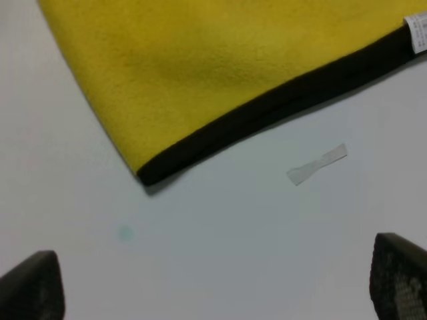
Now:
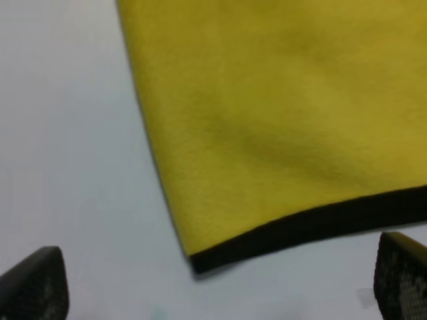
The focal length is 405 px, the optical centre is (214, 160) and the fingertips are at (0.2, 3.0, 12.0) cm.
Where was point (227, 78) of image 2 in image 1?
[131, 16]
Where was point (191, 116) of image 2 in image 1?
[109, 55]
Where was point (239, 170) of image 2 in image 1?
[161, 93]
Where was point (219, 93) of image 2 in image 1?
[127, 30]
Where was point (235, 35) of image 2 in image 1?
out of view
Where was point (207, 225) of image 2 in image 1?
[143, 142]
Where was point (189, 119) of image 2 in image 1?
[108, 58]
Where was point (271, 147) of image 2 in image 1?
[181, 66]
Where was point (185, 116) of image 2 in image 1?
[103, 57]
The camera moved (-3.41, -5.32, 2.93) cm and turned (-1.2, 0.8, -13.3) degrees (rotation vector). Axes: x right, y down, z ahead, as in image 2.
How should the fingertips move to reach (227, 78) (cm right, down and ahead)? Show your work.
Match in image 1: (131, 16)
Lens distortion: small
With the camera's turn undone = (131, 16) rotated by (1.2, -0.8, 13.3) degrees = (161, -10)
Parallax in y = -10 - 78 = -88 px
Pixels from centre = -10 - 160 = -170 px
Depth = (focal length · move down - pixels from centre · move ahead) / parallax = (405 · (-5.32) - (-170) · 2.93) / (-88) = (-2154.6 - (-498.1)) / (-88) = -1656.5 / (-88) = 18.8 cm
Right of the camera = (x - centre x) · depth / focal length = (227 - 214) · 18.8 / 405 = 0.6 cm
Down from the camera = (y - centre y) · depth / focal length = (78 - 160) · 18.8 / 405 = -3.8 cm
Offset = (right, down, depth) - fingertips = (0.6, -3.8, 18.8) - (0.2, 3.0, 12.0) = (0.4, -6.8, 6.8) cm
If I closed now, would that point be between the fingertips? no
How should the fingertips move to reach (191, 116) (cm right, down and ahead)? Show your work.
Match in image 1: (109, 55)
Lens distortion: small
With the camera's turn undone = (109, 55) rotated by (1.2, -0.8, 13.3) degrees = (131, 23)
Parallax in y = 23 - 116 = -93 px
Pixels from centre = 23 - 160 = -137 px
Depth = (focal length · move down - pixels from centre · move ahead) / parallax = (405 · (-5.32) - (-137) · 2.93) / (-93) = (-2154.6 - (-401.41)) / (-93) = -1753.19 / (-93) = 18.9 cm
Right of the camera = (x - centre x) · depth / focal length = (191 - 214) · 18.9 / 405 = -1.1 cm
Down from the camera = (y - centre y) · depth / focal length = (116 - 160) · 18.9 / 405 = -2.1 cm
Offset = (right, down, depth) - fingertips = (-1.1, -2.1, 18.9) - (0.2, 3.0, 12.0) = (-1.3, -5.1, 6.9) cm
If I closed now, would that point be between the fingertips? no
